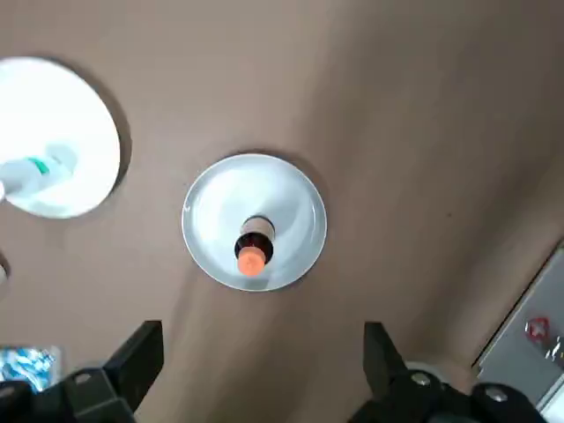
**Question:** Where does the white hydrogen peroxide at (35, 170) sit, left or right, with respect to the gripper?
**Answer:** Should be left.

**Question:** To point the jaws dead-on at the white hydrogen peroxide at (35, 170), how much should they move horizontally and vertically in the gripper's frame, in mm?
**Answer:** It's 270 millimeters left and 73 millimeters up in the gripper's frame.

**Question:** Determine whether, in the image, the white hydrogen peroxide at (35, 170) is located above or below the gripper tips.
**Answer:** The white hydrogen peroxide at (35, 170) appears above the gripper tips in the image.

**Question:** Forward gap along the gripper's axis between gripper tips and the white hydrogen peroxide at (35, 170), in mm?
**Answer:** Approximately 226 millimeters.

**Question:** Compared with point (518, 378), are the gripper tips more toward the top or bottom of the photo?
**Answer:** The gripper tips are nearer the top of the photo than point (518, 378).

